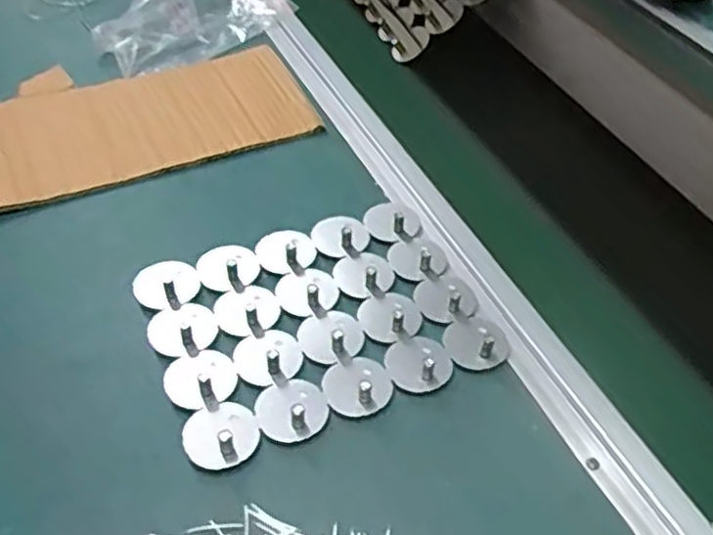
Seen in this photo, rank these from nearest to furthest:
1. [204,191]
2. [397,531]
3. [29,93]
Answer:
[397,531] < [204,191] < [29,93]

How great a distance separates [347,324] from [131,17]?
0.452 m

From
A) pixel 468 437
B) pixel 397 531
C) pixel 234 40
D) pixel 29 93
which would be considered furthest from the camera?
pixel 234 40

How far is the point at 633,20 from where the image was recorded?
2.423ft

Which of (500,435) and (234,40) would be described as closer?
(500,435)

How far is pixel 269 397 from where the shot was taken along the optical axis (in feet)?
1.504

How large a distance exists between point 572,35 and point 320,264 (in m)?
0.413

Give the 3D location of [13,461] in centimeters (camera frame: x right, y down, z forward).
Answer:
(-20.3, 11.5, 43.9)

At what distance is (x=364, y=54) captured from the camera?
0.829m

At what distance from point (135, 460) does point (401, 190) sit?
306mm

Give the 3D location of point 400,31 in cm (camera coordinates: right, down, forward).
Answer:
(5.0, -26.1, 79.2)

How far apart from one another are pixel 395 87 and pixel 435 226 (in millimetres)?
287

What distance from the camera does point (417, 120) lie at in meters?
0.844

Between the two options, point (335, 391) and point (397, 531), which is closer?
point (397, 531)

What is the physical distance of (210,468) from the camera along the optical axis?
42.7 centimetres

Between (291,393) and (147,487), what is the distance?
0.100 meters

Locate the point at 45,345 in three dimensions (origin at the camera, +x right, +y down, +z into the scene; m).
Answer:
(-0.208, 0.053, 0.495)

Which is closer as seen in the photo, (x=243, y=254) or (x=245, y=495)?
(x=245, y=495)

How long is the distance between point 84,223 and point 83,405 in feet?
0.575

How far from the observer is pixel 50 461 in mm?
439

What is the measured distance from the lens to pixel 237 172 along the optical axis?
632mm

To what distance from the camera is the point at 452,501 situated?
0.419 m

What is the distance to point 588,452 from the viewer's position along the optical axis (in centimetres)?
44.3
